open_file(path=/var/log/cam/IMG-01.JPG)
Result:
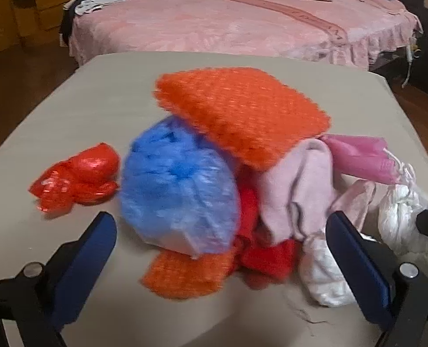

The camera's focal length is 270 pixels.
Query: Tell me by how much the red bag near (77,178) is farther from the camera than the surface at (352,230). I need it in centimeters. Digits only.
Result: 12.3
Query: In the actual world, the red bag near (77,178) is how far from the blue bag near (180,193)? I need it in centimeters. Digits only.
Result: 12.1
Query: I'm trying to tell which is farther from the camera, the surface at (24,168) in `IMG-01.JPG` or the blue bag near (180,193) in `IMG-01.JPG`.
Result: surface at (24,168) in `IMG-01.JPG`
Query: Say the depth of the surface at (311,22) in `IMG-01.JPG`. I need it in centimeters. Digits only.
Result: 82.1
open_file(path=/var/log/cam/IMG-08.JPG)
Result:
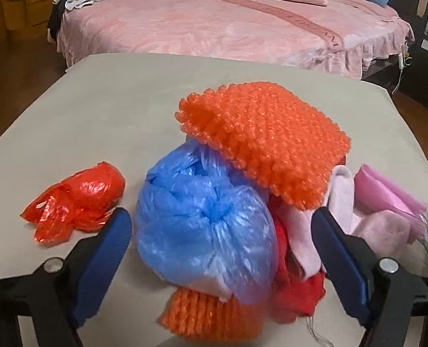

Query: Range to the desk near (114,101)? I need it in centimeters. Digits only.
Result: 34.2
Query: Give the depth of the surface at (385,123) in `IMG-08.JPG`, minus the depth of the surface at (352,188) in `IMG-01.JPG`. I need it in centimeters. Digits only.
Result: 13.1
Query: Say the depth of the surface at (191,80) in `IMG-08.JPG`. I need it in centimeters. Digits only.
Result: 38.7
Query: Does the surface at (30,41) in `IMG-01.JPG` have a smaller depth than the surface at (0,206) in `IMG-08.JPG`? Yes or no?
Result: no
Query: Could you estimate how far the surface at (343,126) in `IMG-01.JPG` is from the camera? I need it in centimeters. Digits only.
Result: 30.8
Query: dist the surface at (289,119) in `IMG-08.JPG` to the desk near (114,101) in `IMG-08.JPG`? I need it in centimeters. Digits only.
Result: 25.8
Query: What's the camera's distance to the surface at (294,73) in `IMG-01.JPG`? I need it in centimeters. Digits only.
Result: 40.9
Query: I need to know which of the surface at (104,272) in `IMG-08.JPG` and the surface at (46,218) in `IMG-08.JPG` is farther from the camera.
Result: surface at (46,218) in `IMG-08.JPG`
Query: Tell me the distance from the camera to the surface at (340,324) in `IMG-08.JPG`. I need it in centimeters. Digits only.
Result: 15.8
